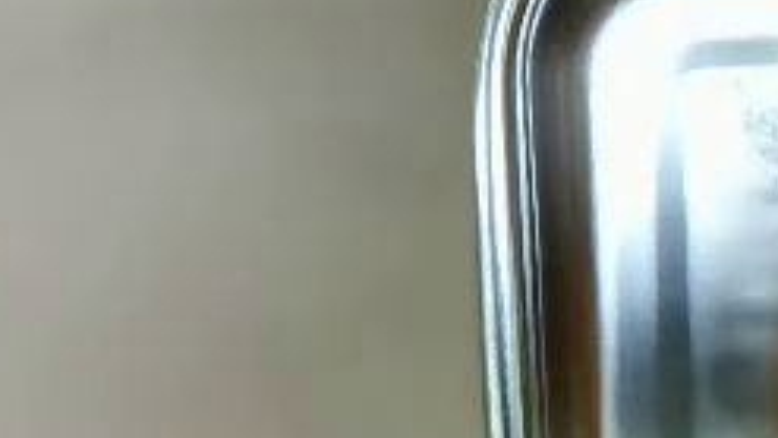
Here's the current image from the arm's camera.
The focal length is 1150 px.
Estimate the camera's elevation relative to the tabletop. 32 cm
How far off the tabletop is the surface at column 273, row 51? 0 cm
